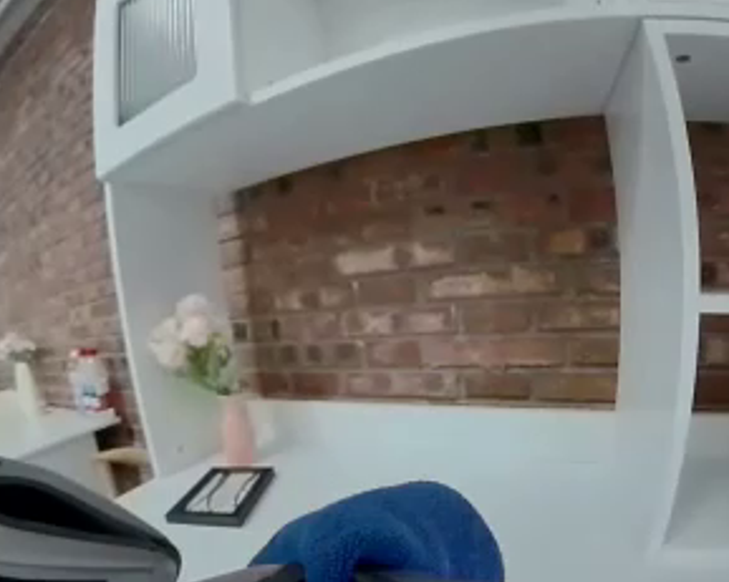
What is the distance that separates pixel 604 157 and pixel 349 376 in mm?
580

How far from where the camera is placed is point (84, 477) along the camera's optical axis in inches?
32.67

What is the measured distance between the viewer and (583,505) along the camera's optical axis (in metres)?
0.387

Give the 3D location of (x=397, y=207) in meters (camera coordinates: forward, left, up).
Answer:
(0.684, -0.058, 0.147)

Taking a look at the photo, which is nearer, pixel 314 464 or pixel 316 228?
pixel 314 464

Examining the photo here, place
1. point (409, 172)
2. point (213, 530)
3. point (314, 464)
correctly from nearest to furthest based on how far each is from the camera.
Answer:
point (213, 530) < point (314, 464) < point (409, 172)

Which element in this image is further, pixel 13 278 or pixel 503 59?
pixel 13 278

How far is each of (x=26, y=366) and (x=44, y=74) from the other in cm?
114.9

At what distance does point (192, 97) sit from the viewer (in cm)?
42.9

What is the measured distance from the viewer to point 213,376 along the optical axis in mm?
560

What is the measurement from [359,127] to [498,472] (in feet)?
1.717

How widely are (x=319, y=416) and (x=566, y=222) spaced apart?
532 mm

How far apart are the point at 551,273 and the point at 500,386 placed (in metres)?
0.204

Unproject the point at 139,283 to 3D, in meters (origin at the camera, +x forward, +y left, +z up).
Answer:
(0.555, 0.355, 0.024)

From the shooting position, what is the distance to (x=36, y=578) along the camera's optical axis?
0.071 meters

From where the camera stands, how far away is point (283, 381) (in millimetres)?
787

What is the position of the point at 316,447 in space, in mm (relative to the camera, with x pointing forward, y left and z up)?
(639, 84, -279)

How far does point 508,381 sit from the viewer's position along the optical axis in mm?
621

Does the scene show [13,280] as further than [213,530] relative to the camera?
Yes

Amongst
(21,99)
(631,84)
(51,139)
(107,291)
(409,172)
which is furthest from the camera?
(21,99)

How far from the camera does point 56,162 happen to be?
43.43 inches

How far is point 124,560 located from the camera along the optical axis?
0.099 m

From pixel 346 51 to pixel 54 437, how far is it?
1.175 meters
